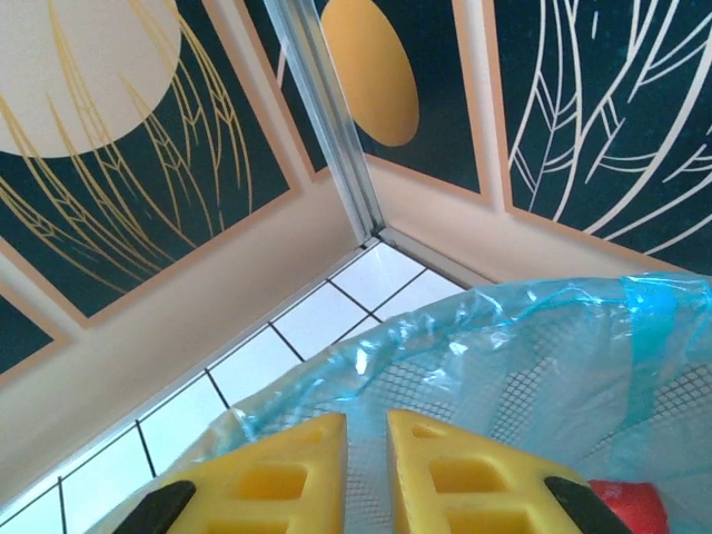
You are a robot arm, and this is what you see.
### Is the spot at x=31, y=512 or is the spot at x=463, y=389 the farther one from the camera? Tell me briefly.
Looks like the spot at x=31, y=512.

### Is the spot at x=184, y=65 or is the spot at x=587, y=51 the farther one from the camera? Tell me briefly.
Looks like the spot at x=184, y=65.

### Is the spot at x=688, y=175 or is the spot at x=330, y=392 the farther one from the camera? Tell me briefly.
Looks like the spot at x=688, y=175.

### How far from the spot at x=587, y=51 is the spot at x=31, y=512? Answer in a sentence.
My estimate is 69.3 centimeters.

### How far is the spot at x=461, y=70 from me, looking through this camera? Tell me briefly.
38.6 centimeters or so.

